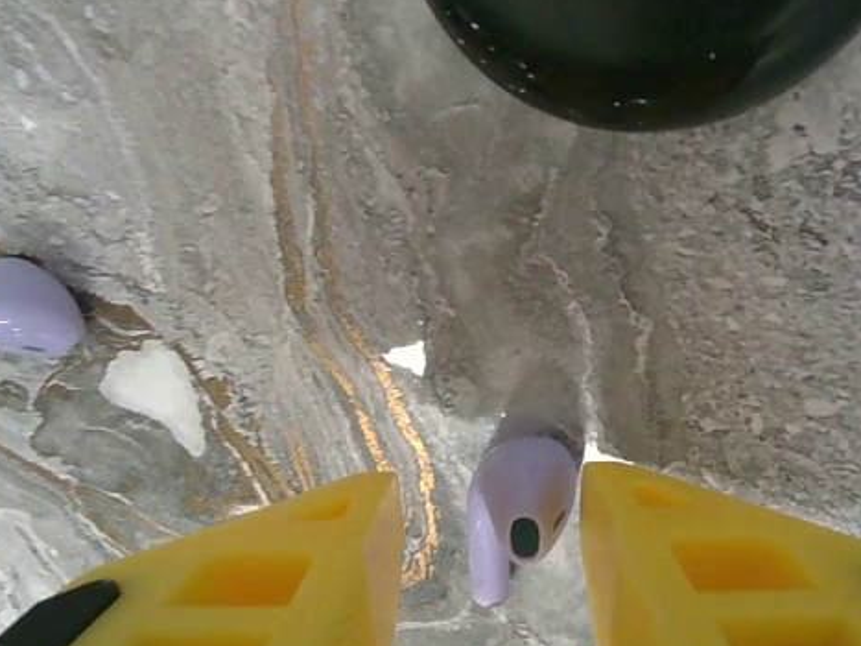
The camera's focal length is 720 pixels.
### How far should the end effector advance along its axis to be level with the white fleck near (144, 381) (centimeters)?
3

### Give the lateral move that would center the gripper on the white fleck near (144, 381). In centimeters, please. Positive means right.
-6

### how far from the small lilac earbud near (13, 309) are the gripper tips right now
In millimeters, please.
78

